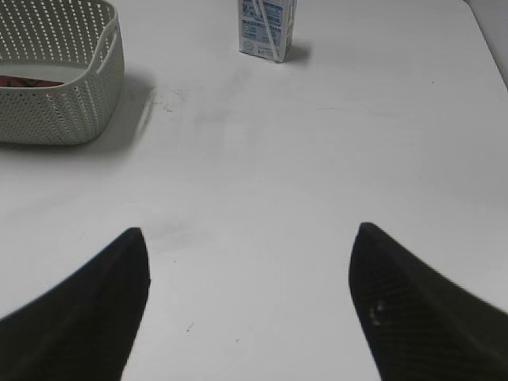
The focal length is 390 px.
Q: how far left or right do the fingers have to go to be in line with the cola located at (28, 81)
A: 22.5cm left.
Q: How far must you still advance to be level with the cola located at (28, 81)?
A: Roughly 31.7cm.
